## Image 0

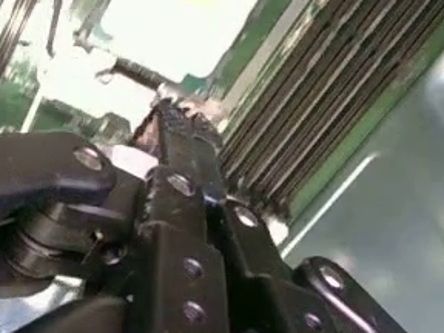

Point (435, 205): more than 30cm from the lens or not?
no
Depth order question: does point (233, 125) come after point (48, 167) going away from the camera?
yes
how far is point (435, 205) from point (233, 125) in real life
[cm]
7.7cm
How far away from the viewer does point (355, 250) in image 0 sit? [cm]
22.8cm
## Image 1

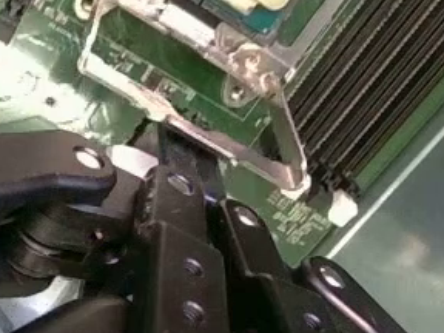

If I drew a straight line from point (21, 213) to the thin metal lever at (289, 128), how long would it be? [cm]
11.6cm
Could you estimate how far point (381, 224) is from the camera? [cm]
22.0cm
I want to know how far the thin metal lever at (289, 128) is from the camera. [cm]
20.3cm
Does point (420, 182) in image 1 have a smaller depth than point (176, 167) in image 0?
no
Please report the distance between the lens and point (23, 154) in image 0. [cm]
10.1cm
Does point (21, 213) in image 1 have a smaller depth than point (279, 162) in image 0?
yes
